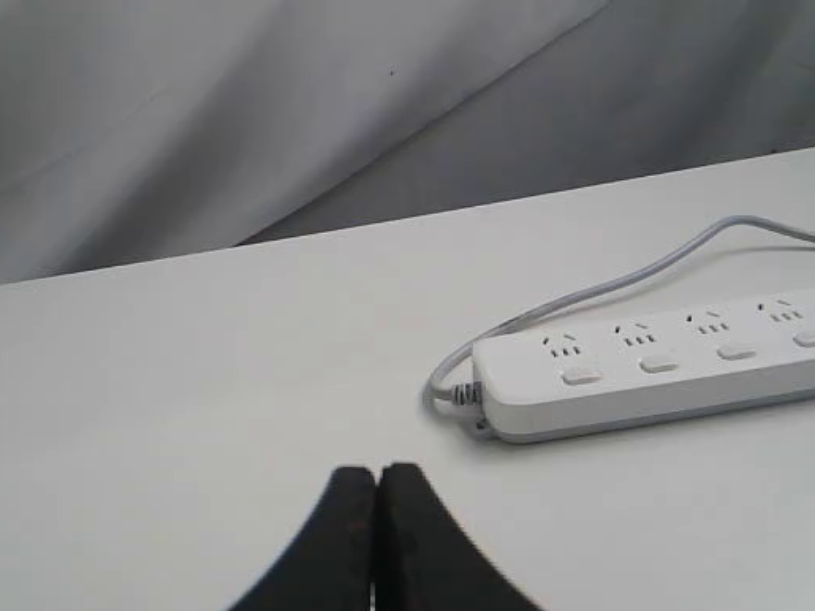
(1) If the power strip and the switch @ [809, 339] were both pushed leftward across the camera's view, which of the power strip or the switch would be in the lead?
Solution: the power strip
(2) In pixel coordinates, is x of the switch minus x of the power strip negative or positive?
Solution: positive
